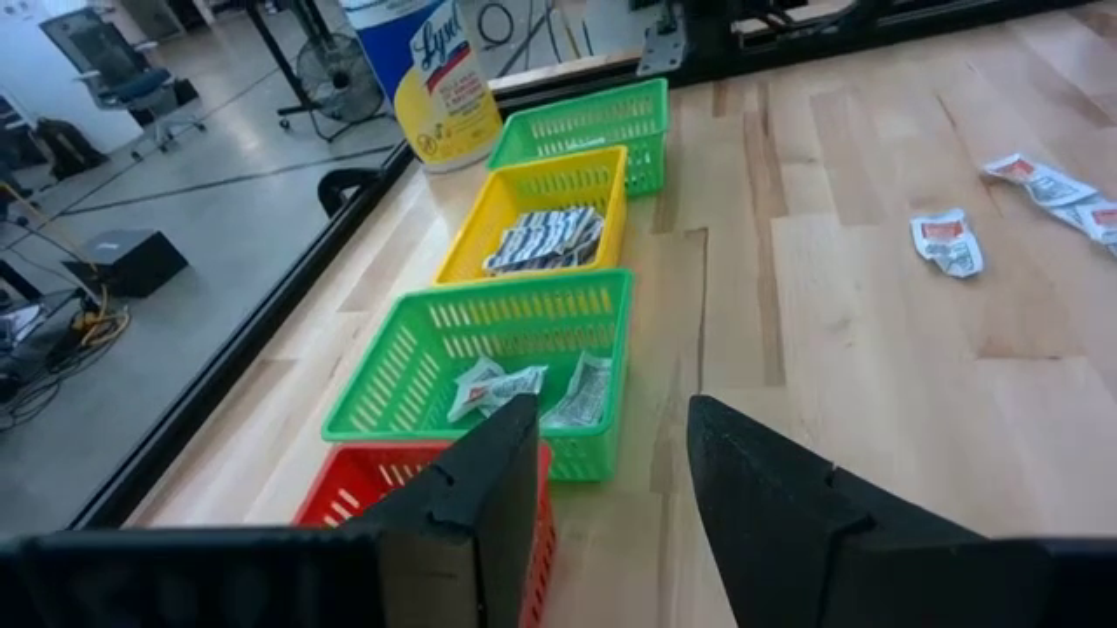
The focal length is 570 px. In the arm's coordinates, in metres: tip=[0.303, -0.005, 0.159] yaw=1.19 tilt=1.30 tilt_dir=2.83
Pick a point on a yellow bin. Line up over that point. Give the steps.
Yellow bin: pixel (576, 180)
Going straight down, the gripper lands: below the image
Gap right in the image ≈ -0.025 m
Gap up in the image ≈ 0.355 m
Image right, in the arm's axes = (cos(yaw), sin(yaw)) = (cos(1.19), sin(1.19)) = (0.372, 0.928)
Image up, in the arm's axes = (-sin(yaw), cos(yaw)) = (-0.928, 0.372)
Move = gap right · image right + gap up · image up = -0.025 · (0.372, 0.928) + 0.355 · (-0.928, 0.372) = (-0.339, 0.109) m
New position = tip + move = (0.303, -0.005) + (-0.339, 0.109) = (-0.036, 0.104) m
Length of the move = √((-0.339)² + 0.109²) = 0.356 m
Already lined up (within 0.02 m)? 0.356 ≥ 0.02, so no
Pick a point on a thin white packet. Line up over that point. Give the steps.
Thin white packet: pixel (945, 238)
Going straight down, the gripper lands: below the image
Gap right in the image ≈ 0.193 m
Gap up in the image ≈ 0.227 m
Image right, in the arm's axes = (cos(yaw), sin(yaw)) = (cos(1.19), sin(1.19)) = (0.372, 0.928)
Image up, in the arm's axes = (-sin(yaw), cos(yaw)) = (-0.928, 0.372)
Move = gap right · image right + gap up · image up = 0.193 · (0.372, 0.928) + 0.227 · (-0.928, 0.372) = (-0.139, 0.264) m
New position = tip + move = (0.303, -0.005) + (-0.139, 0.264) = (0.164, 0.259) m
Length of the move = √((-0.139)² + 0.264²) = 0.298 m
Already lined up (within 0.02 m)? 0.298 ≥ 0.02, so no
